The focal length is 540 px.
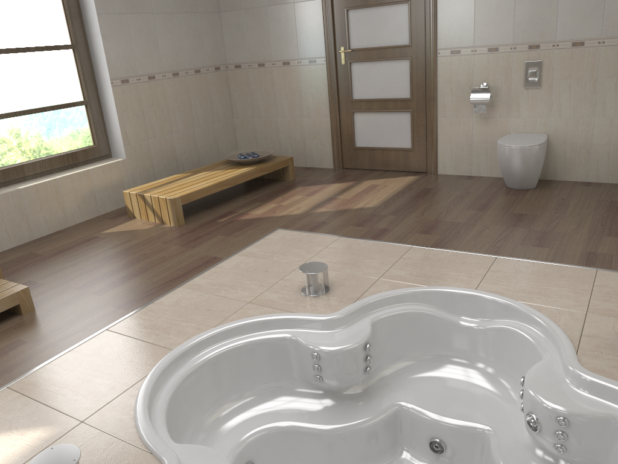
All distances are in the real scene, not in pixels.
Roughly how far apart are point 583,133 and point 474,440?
9.18ft

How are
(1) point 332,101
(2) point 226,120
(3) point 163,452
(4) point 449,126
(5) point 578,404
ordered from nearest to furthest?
(3) point 163,452 → (5) point 578,404 → (4) point 449,126 → (1) point 332,101 → (2) point 226,120

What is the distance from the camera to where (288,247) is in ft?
11.3

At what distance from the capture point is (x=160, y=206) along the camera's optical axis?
4.08 metres

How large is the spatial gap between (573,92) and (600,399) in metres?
2.88

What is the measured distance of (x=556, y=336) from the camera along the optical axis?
86.0 inches

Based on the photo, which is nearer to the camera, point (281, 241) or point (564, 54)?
point (281, 241)

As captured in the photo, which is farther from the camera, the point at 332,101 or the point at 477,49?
the point at 332,101

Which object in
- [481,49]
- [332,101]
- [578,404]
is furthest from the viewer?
[332,101]

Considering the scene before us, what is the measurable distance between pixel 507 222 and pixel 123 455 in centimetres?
272

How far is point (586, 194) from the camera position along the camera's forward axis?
3.91 m

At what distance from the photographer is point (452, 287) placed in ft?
8.72

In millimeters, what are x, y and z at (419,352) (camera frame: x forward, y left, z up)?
(2718, -559, -612)

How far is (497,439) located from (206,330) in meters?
1.36

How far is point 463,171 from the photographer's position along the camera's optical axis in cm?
470

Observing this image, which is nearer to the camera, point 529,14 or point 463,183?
point 529,14

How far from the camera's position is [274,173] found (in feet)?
16.9

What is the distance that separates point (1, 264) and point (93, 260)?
644 millimetres

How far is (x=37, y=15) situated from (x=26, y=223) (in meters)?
1.59

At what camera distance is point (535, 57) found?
4.11m

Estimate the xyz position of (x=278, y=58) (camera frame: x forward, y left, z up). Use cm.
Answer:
(529, 30, 171)

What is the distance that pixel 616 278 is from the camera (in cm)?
265

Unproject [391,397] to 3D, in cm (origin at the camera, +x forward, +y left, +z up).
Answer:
(254, -39, -79)
